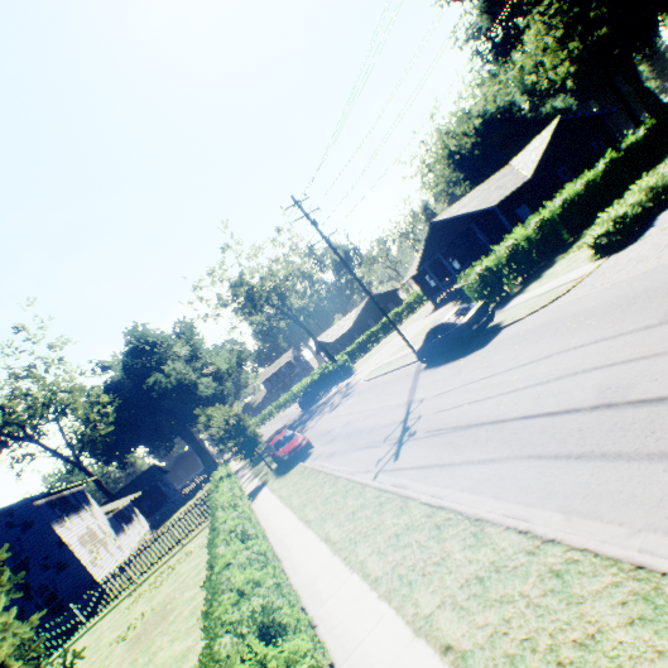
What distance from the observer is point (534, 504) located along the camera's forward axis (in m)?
5.96

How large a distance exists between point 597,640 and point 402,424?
10.9 metres

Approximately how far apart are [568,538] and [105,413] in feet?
210

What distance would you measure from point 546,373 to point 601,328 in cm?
172

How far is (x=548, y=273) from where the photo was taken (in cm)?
1989

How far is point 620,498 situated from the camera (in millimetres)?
4980

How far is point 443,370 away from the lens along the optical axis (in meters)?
17.3

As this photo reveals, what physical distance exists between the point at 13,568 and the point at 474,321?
31.5m

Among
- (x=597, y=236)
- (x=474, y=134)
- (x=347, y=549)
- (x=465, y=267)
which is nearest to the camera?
(x=347, y=549)

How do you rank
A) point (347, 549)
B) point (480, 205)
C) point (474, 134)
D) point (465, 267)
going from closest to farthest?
point (347, 549)
point (480, 205)
point (465, 267)
point (474, 134)

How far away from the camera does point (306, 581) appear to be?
860cm

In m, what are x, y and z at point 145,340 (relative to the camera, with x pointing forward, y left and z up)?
(69.57, 32.18, -1.34)

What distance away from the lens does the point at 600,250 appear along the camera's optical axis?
1528 centimetres

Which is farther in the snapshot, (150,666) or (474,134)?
(474,134)

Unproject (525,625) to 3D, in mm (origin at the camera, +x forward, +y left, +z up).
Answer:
(4180, -2081, -3168)

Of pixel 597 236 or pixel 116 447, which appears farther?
pixel 116 447

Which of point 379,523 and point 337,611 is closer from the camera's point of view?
point 337,611

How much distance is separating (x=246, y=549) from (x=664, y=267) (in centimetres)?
1212

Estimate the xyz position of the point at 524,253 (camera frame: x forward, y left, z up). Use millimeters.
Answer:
(22735, -10654, 4420)

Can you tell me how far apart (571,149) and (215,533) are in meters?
36.2

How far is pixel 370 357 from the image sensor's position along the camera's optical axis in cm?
4746

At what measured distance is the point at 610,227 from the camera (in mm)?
15257

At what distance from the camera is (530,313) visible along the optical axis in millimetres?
15377
